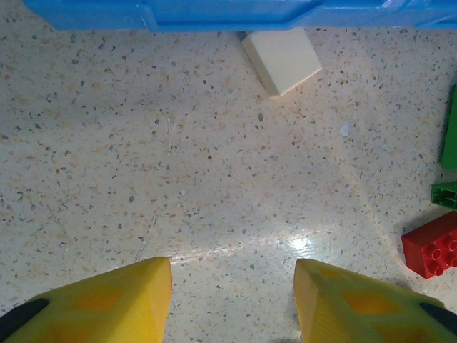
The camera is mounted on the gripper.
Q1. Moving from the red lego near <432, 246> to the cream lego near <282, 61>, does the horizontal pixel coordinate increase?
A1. no

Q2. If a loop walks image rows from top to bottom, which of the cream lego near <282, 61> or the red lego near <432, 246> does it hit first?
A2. the cream lego

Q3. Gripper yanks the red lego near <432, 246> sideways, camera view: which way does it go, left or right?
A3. left

